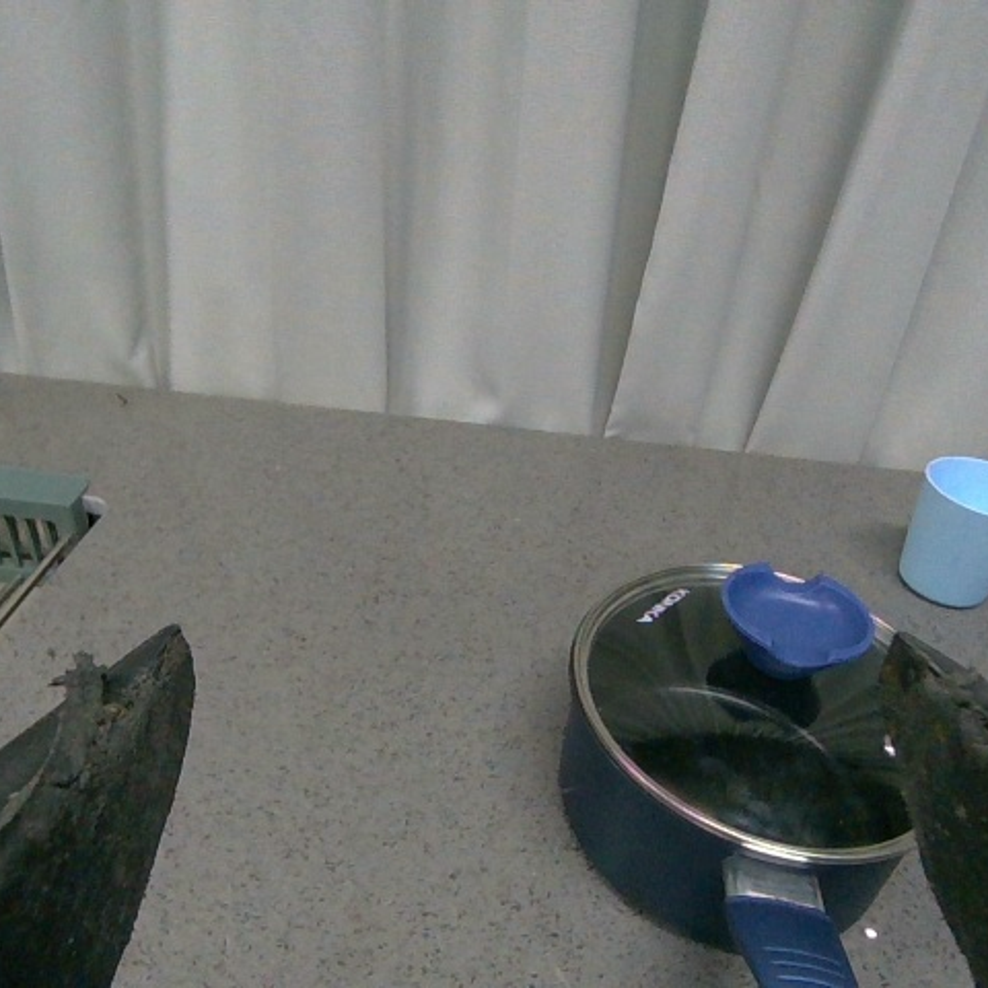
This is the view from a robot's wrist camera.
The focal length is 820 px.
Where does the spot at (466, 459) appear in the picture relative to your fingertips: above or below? Above.
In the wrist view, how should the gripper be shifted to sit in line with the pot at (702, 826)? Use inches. Right by 3.3 inches / down by 7.5 inches.
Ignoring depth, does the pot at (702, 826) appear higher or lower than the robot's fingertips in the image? Lower.
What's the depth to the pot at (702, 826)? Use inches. Around 12.1 inches.
